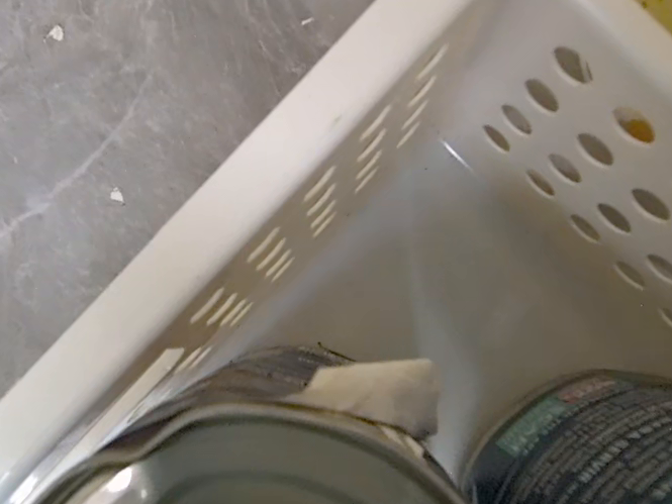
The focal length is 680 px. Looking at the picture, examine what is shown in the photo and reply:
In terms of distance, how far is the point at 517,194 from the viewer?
19.3cm

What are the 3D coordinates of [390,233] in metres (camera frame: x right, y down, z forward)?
(0.014, -0.005, 0.199)

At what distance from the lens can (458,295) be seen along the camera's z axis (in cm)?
19.9

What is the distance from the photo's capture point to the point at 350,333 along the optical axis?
7.65 inches

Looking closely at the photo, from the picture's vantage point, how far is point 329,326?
7.64 inches

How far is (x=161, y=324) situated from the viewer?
0.114 metres

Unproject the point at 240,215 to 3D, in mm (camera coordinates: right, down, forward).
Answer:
(-17, -6, 115)

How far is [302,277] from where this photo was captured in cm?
19.5

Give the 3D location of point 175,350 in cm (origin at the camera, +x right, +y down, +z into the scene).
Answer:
(-3.3, 1.9, 13.7)

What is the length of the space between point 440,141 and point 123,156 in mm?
92

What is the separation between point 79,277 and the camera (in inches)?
7.62

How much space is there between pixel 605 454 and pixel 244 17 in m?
0.143

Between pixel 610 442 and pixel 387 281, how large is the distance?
74 mm

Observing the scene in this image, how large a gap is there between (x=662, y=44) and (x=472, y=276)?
0.090 metres

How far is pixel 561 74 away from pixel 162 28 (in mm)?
118

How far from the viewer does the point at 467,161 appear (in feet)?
0.654

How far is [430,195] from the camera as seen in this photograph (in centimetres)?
20.1

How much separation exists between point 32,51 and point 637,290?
17.9 cm
